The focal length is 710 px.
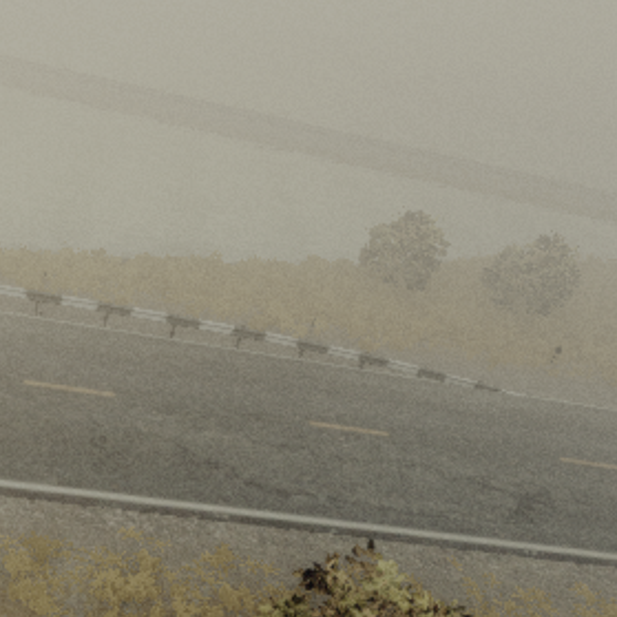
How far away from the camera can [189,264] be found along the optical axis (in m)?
26.6

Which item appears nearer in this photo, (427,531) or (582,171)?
(427,531)

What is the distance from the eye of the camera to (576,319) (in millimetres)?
32797

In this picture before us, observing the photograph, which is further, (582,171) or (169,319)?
(582,171)

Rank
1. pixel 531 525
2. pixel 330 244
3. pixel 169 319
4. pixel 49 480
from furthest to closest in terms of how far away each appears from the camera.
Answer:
pixel 330 244, pixel 169 319, pixel 531 525, pixel 49 480

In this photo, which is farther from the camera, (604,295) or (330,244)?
(604,295)

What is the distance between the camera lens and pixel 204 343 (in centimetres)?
2110

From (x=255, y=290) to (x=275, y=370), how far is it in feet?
19.5

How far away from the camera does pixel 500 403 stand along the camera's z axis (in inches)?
908

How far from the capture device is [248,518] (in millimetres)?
14769

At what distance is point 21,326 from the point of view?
61.8ft

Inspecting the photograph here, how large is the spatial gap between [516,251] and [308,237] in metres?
8.94

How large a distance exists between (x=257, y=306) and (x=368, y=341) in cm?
406

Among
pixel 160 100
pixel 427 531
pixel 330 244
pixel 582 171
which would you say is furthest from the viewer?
pixel 582 171

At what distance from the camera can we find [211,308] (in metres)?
23.7

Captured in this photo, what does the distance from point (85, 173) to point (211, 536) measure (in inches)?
971
